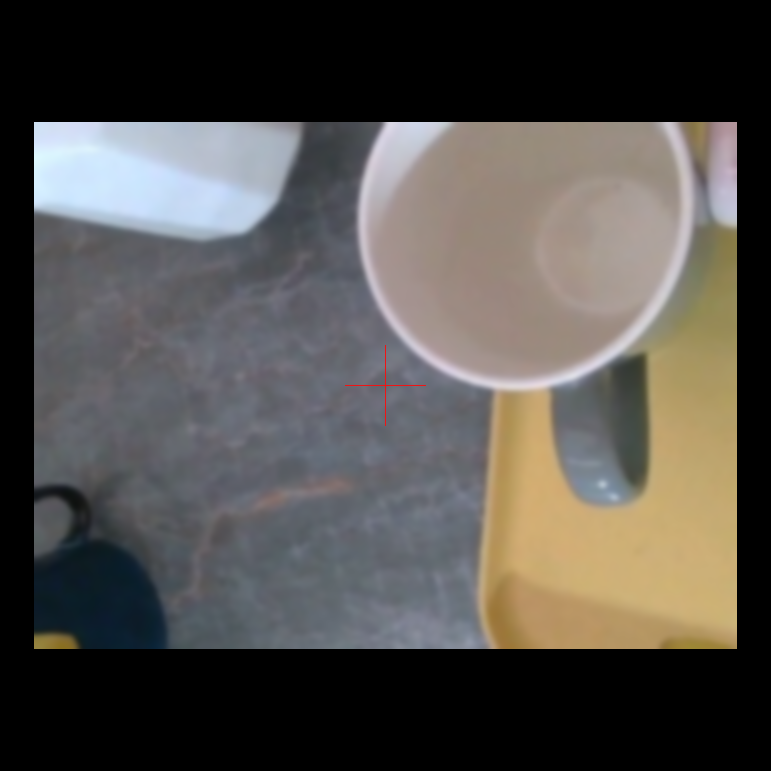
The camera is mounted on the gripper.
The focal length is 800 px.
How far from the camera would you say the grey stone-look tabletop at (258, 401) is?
About 35.7 cm
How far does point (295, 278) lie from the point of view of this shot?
About 34.4 cm
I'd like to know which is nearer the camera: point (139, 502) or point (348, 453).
Point (348, 453)
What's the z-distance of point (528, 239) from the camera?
About 26.4 cm
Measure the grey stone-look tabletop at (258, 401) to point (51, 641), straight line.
About 27.3 cm
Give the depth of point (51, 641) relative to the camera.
About 8.6 cm
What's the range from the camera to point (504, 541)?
About 29.6 cm
